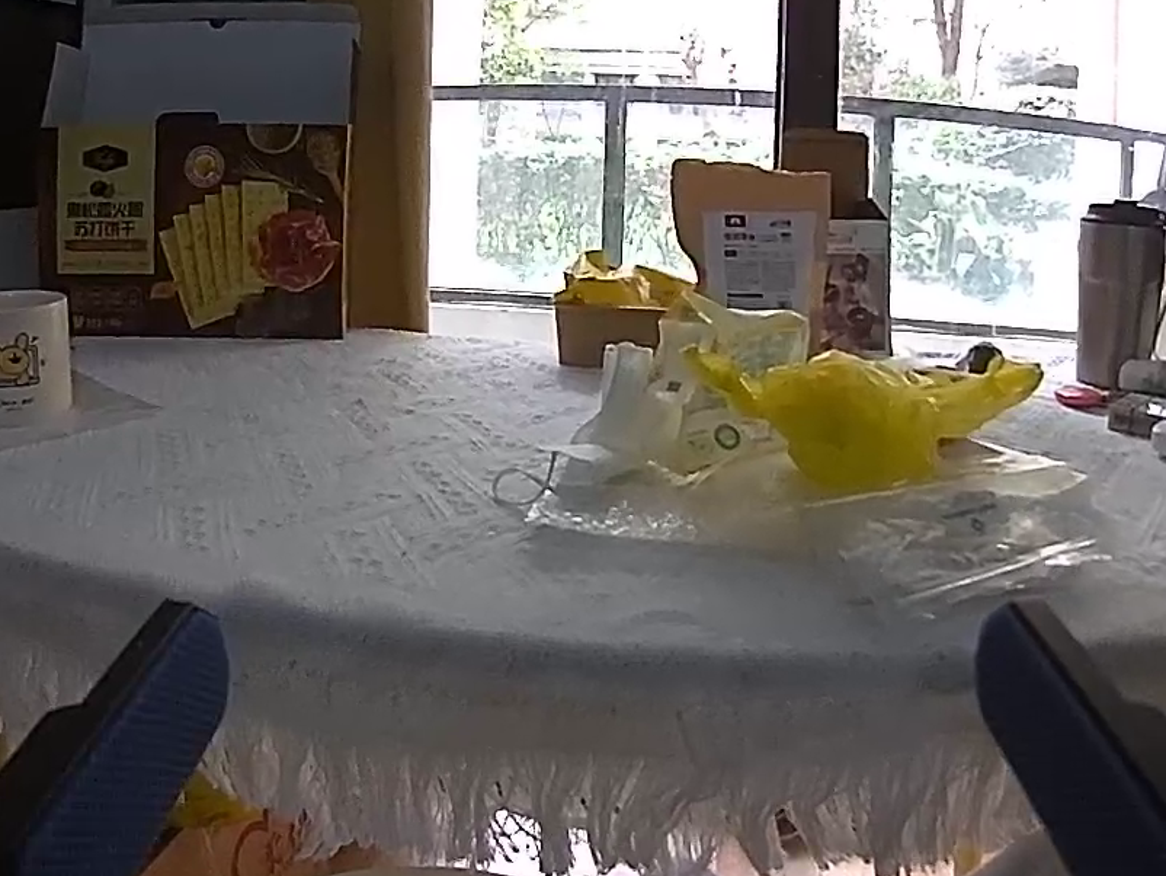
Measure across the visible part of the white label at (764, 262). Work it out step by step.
True span ≈ 9.1 cm
Endpoints: (708, 262), (813, 262)
Apparent span = 813 - 708 = 105 px
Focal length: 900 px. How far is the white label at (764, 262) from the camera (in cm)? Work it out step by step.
Depth = focal length × true span / apparent span = 900 × 9.1 / 105 = 78.0 cm
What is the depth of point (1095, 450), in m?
0.546
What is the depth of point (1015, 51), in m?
2.336
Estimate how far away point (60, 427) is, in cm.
52.7
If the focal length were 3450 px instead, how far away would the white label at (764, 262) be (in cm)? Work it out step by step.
Depth = focal length × true span / apparent span = 3450 × 9.1 / 105 = 299.0 cm
